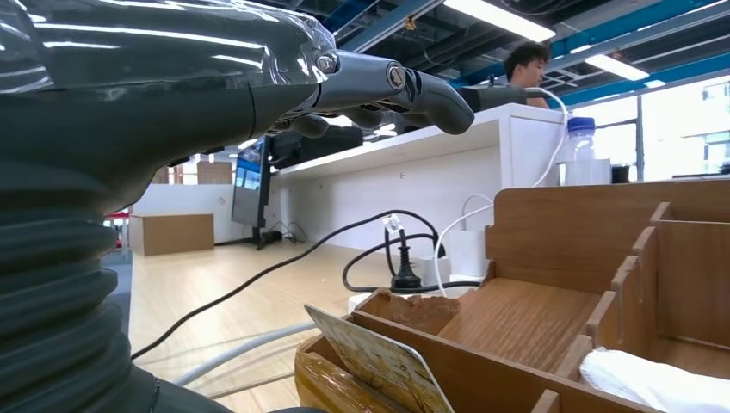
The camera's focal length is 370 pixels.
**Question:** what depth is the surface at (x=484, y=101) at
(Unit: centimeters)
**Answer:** 45.4

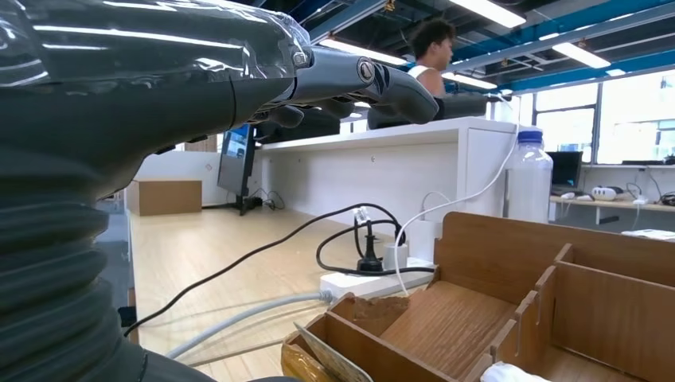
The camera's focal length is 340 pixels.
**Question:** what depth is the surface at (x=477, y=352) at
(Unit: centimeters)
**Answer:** 19.9

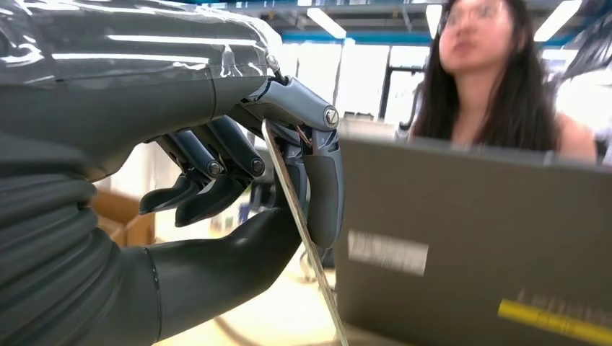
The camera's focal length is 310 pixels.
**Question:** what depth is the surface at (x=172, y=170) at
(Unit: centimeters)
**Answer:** 60.6

